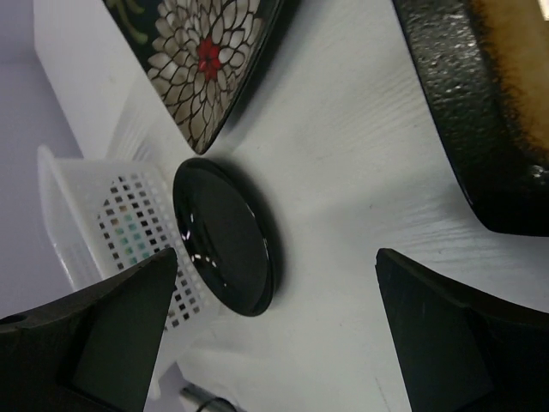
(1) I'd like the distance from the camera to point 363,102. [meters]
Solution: The distance between the lens and point 363,102 is 0.170 m.
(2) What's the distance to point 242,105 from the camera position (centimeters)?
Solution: From the lens, point 242,105 is about 24.2 cm away.
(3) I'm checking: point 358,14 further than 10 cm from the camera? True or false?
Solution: true
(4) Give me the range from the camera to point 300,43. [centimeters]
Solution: In camera coordinates, point 300,43 has a depth of 18.7 cm.
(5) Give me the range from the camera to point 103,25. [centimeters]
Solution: The camera sees point 103,25 at a depth of 38.3 cm.
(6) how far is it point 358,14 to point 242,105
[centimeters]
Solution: The actual distance between point 358,14 and point 242,105 is close to 10.7 cm.
